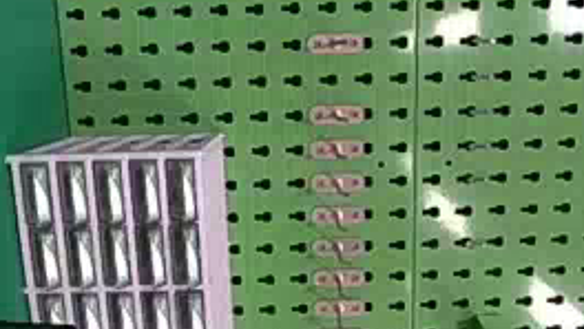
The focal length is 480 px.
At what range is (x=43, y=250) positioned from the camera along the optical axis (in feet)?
1.85

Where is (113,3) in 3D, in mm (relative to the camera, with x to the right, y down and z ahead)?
(-244, -222, 653)

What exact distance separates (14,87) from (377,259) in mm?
535

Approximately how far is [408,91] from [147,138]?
373 mm

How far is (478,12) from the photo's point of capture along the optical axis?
0.65 meters

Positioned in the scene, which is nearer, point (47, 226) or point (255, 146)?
point (47, 226)

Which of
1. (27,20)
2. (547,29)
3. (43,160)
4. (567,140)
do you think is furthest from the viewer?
(567,140)

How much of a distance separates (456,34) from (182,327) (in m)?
0.53

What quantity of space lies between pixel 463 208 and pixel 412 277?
13.0cm

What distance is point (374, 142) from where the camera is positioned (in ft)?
2.25

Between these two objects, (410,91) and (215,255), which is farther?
(410,91)

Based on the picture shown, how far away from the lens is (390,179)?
0.71 m

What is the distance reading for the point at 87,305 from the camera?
58.0 centimetres

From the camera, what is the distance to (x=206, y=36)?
0.66 meters

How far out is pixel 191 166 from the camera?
1.780ft

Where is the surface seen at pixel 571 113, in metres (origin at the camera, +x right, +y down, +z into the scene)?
(0.406, -0.074, 0.675)

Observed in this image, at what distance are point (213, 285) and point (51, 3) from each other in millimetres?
435

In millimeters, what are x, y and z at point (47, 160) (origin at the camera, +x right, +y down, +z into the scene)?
(-276, -5, 545)

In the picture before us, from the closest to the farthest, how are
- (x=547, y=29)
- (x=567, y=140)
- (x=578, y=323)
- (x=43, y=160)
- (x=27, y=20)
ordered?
(x=43, y=160) < (x=27, y=20) < (x=547, y=29) < (x=567, y=140) < (x=578, y=323)

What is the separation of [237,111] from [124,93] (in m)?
0.16

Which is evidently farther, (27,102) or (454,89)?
(454,89)

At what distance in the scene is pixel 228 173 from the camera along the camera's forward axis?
2.299 ft

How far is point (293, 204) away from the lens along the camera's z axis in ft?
2.32
